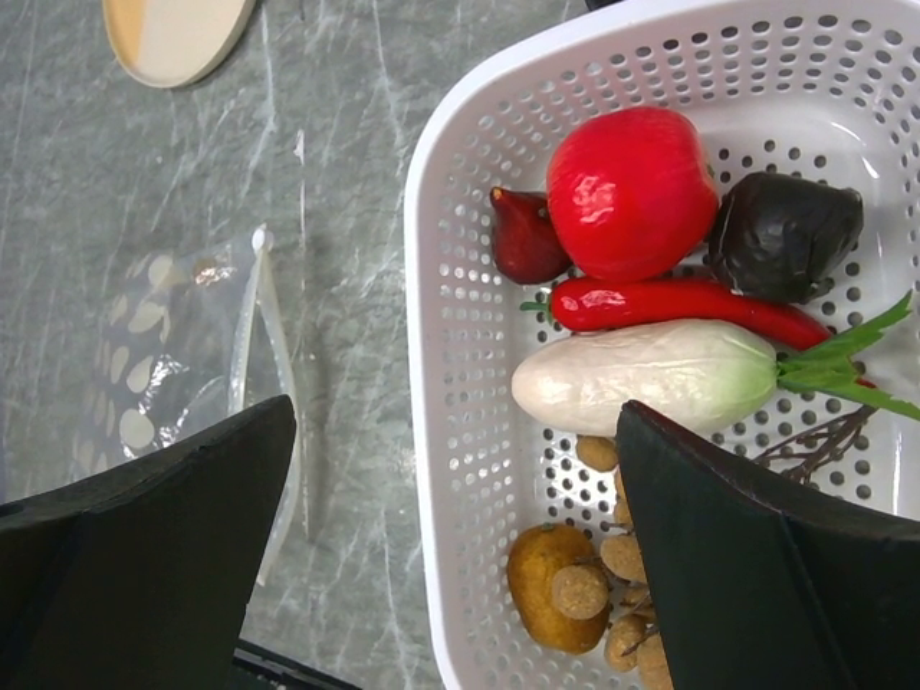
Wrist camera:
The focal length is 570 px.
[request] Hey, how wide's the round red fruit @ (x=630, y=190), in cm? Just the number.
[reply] 7.1
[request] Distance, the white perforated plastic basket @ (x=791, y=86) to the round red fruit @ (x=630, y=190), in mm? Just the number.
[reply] 103
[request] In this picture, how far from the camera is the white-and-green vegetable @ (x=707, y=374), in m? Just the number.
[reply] 0.250
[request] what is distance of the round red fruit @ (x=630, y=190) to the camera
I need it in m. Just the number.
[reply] 0.244
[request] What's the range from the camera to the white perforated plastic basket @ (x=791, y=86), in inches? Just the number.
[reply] 10.5
